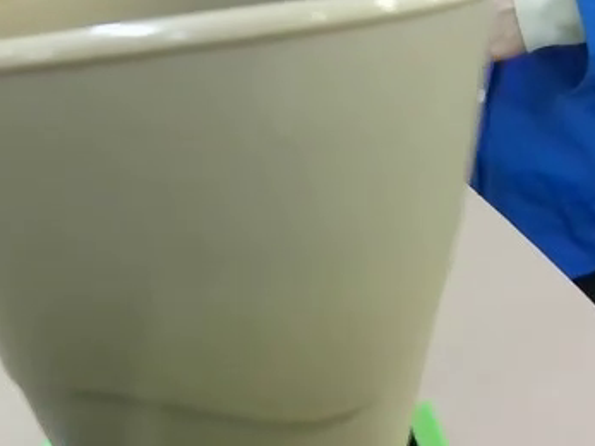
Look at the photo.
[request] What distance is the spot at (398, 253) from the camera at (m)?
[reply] 0.066 m
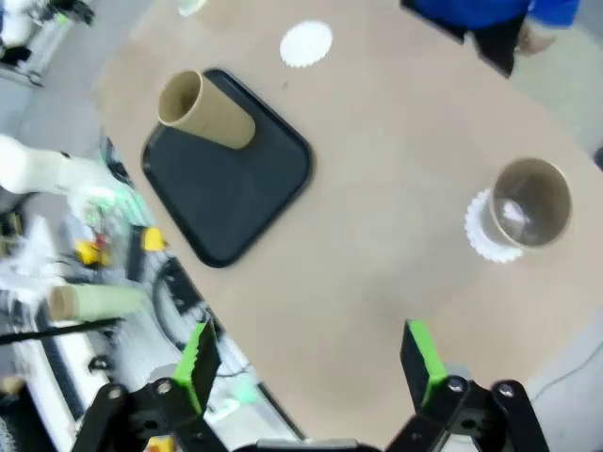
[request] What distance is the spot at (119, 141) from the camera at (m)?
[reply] 0.702 m
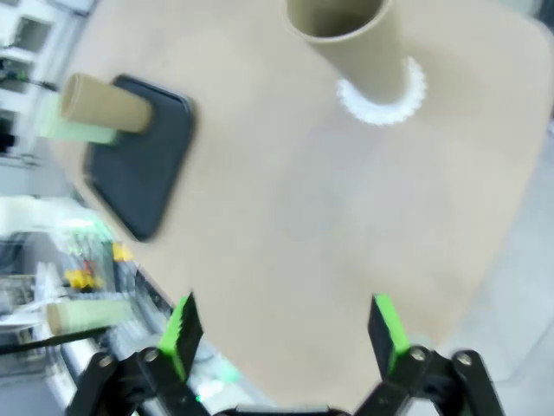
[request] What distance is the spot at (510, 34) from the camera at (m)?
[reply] 0.245 m
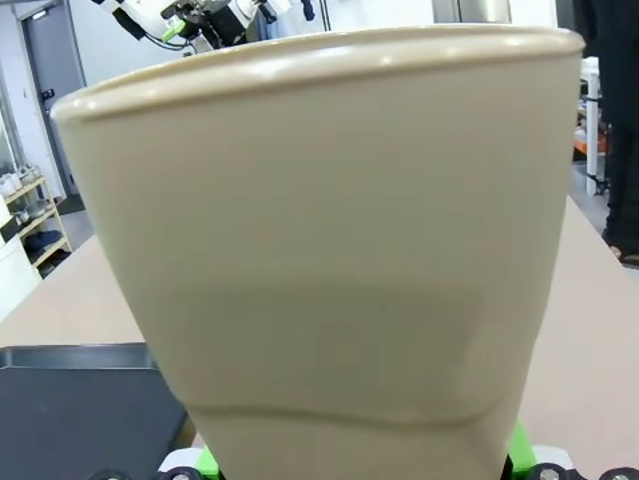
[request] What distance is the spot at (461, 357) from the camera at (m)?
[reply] 0.067 m
